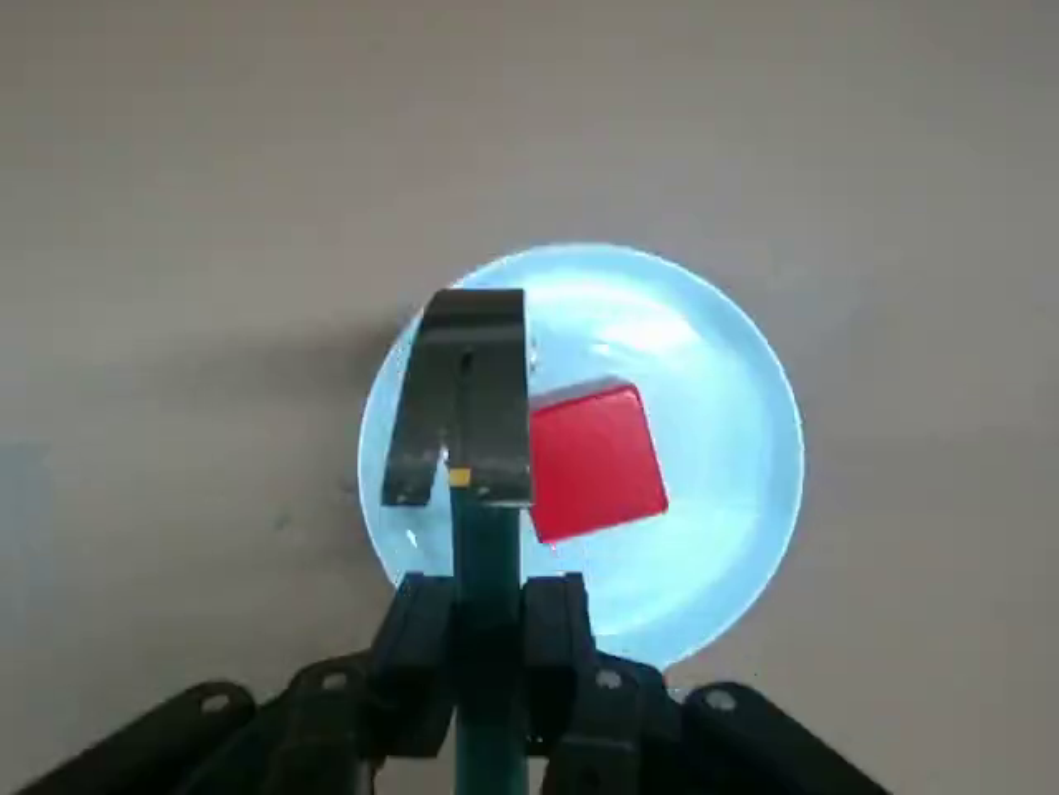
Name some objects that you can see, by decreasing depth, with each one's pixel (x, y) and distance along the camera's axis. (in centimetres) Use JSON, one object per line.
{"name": "light blue plate", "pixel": [722, 411], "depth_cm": 27.9}
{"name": "red block", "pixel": [596, 464], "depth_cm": 23.2}

